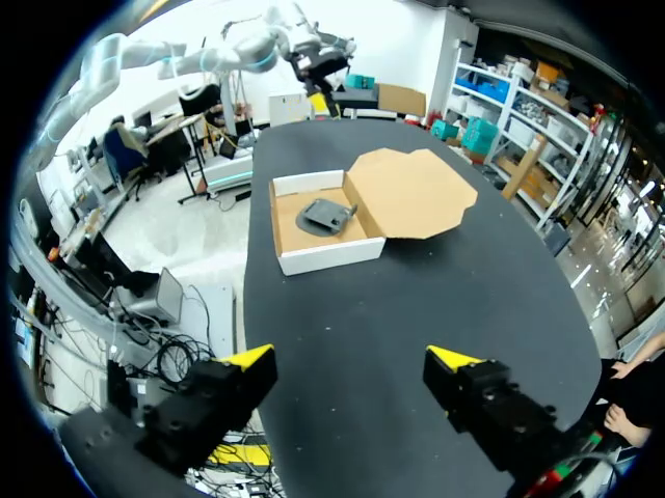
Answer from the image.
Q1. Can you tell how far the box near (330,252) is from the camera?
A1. Around 28.7cm.

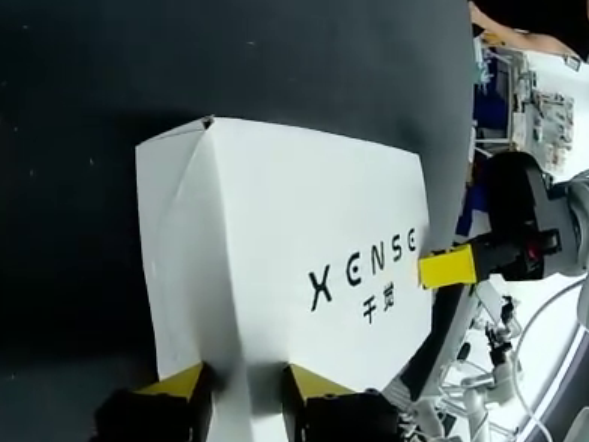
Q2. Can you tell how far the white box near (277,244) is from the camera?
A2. Around 9.9cm.

